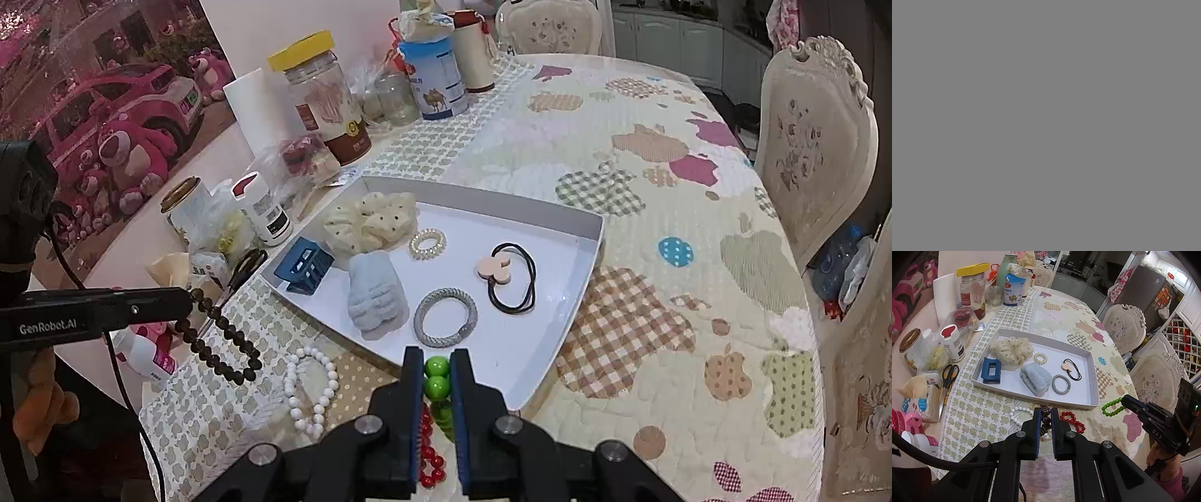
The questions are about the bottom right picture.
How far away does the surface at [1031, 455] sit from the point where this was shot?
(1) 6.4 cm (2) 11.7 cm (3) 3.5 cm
1
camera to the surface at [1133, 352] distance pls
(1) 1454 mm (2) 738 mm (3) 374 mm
1
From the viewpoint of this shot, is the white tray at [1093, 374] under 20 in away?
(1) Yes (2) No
1
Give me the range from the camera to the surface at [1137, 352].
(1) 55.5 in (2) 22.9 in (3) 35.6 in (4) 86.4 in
1
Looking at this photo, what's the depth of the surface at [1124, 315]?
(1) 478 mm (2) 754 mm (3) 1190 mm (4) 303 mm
2
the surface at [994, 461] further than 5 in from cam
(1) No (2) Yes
1
